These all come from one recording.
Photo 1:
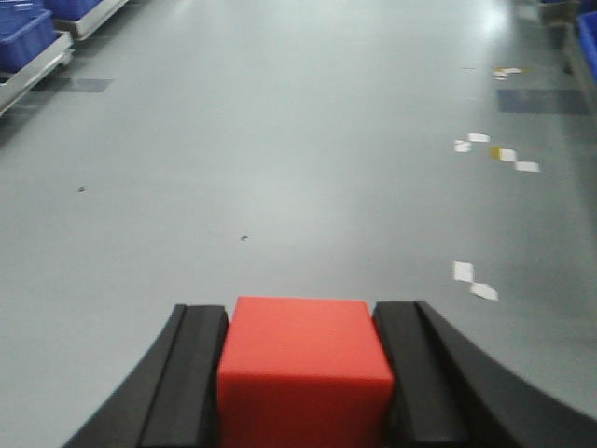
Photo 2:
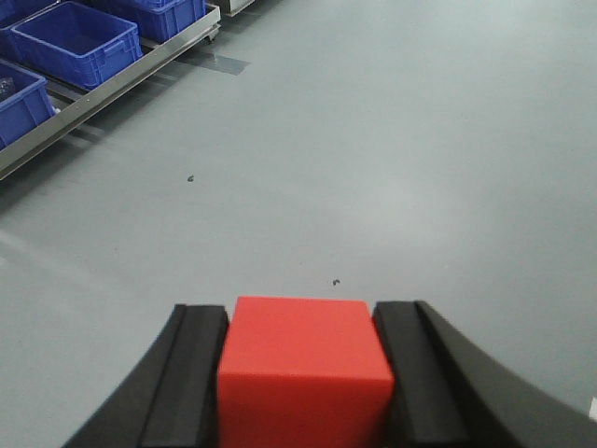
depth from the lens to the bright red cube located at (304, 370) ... 0.1 metres.
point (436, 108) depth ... 2.1 metres.
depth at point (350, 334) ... 0.1 metres.
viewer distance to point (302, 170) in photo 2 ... 1.8 metres.
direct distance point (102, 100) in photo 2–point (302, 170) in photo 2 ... 0.8 metres.
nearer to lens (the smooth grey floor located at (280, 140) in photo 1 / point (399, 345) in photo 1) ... Point (399, 345) in photo 1.
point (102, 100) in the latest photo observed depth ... 1.8 metres.
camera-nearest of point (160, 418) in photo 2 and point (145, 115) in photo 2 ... Point (160, 418) in photo 2.
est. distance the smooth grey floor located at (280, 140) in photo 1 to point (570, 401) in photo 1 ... 1.3 metres.
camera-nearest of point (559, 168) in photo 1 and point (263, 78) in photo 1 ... Point (559, 168) in photo 1.
